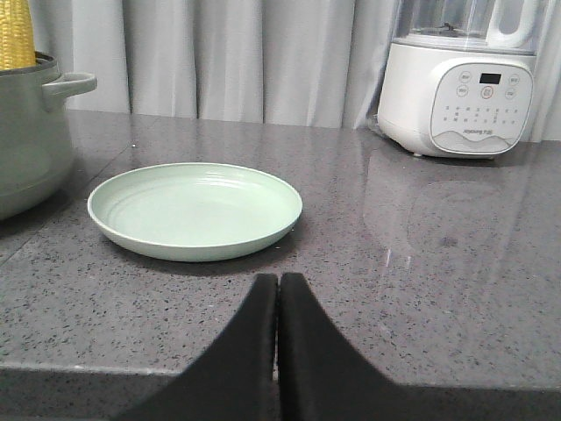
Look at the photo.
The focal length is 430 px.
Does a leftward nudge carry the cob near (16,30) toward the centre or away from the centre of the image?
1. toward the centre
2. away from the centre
2.

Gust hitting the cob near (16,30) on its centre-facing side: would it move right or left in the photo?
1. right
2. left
2.

